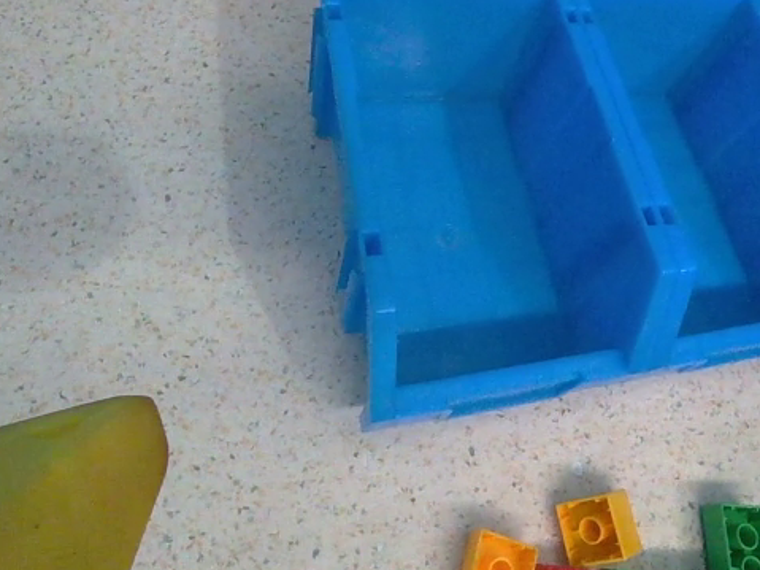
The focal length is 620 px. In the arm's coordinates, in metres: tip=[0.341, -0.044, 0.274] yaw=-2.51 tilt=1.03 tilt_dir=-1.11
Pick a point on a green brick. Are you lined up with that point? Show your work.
Green brick: pixel (741, 559)
Going straight down, the gripper lands at: (328, 528)
Error right in the image ≈ 0.223 m
Error up in the image ≈ -0.012 m
Image right, in the arm's axes = (cos(yaw), sin(yaw)) = (cos(-2.51), sin(-2.51)) = (-0.807, -0.590)
Image up, in the arm's axes = (-sin(yaw), cos(yaw)) = (0.590, -0.807)
Move = error right · image right + error up · image up = 0.223 · (-0.807, -0.590) + (-0.012) · (0.590, -0.807) = (-0.187, -0.122) m
New position = tip + move = (0.341, -0.044) + (-0.187, -0.122) = (0.154, -0.166) m
Distance to move = √((-0.187)² + (-0.122)²) = 0.223 m
Lined up (within 0.02 m)? 0.223 ≥ 0.02, so no
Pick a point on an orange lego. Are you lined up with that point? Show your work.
Orange lego: pixel (597, 524)
Going straight down, the gripper lands at: (328, 528)
Error right in the image ≈ 0.142 m
Error up in the image ≈ 0.004 m
Image right, in the arm's axes = (cos(yaw), sin(yaw)) = (cos(-2.51), sin(-2.51)) = (-0.807, -0.590)
Image up, in the arm's axes = (-sin(yaw), cos(yaw)) = (0.590, -0.807)
Move = error right · image right + error up · image up = 0.142 · (-0.807, -0.590) + 0.004 · (0.590, -0.807) = (-0.112, -0.087) m
New position = tip + move = (0.341, -0.044) + (-0.112, -0.087) = (0.229, -0.131) m
Distance to move = √((-0.112)² + (-0.087)²) = 0.142 m
Lined up (within 0.02 m)? 0.142 ≥ 0.02, so no
